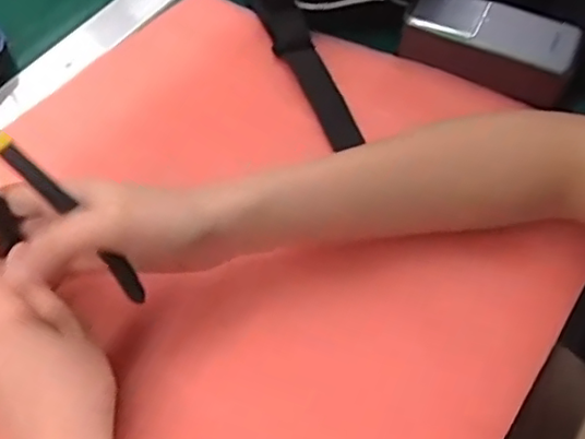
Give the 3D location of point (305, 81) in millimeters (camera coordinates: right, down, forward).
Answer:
(10, -106, 520)

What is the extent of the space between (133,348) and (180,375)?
3.3cm

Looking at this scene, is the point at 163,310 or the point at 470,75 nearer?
the point at 163,310

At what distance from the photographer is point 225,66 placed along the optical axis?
0.516m

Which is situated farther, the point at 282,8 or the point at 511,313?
the point at 282,8

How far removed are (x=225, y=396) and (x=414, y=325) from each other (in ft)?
0.393

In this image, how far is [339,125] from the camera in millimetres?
513

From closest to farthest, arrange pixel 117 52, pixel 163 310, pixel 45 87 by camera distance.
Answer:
pixel 163 310
pixel 117 52
pixel 45 87

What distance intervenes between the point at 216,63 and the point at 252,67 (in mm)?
27

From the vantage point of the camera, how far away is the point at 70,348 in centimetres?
33.9

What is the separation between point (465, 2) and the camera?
520 millimetres

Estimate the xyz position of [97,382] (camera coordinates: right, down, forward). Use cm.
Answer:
(-9.6, 8.1, 34.0)

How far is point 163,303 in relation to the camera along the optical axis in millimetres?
407

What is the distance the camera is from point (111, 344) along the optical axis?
15.86 inches

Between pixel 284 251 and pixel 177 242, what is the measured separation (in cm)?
7.6

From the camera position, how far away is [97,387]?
0.339 meters

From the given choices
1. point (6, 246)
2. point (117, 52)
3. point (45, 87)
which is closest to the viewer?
point (6, 246)

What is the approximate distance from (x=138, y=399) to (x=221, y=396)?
4.7cm

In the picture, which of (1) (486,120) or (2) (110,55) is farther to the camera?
(2) (110,55)

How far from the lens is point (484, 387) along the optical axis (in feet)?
1.305

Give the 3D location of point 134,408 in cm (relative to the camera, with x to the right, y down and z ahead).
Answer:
(-8.9, 10.6, 38.5)

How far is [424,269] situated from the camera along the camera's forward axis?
1.368ft

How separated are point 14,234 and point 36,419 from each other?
10.0 cm
